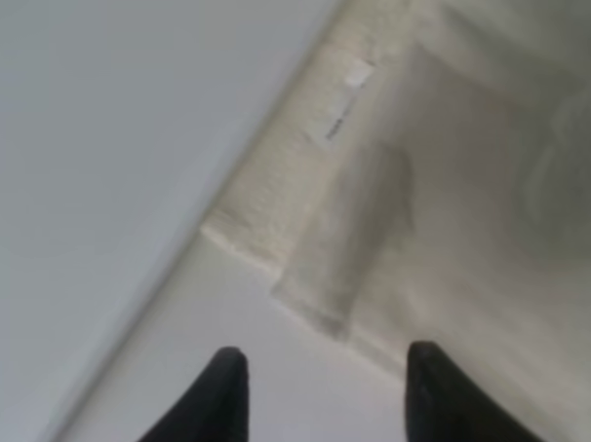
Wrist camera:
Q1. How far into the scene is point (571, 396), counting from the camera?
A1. 6.5 inches

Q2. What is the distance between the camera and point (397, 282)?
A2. 7.0 inches

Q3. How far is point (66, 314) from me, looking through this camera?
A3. 7.5 inches

